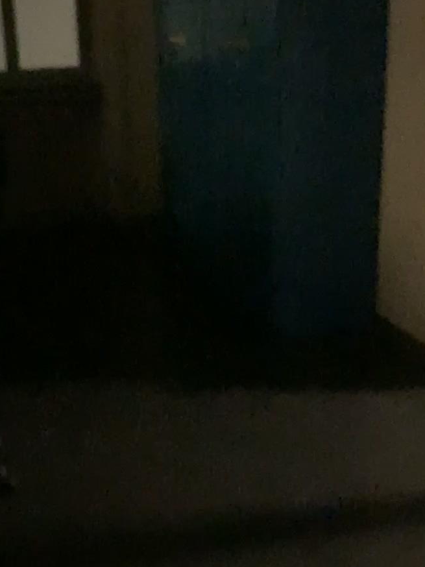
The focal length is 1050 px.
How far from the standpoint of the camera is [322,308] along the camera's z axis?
16.5ft

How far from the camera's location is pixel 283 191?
16.4ft

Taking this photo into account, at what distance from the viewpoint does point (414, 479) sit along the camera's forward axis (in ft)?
11.2

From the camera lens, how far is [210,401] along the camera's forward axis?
4207 millimetres

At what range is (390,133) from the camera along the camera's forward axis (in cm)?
479

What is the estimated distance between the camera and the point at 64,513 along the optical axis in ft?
10.7

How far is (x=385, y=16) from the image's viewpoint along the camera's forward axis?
4.70m

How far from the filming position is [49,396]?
430 cm
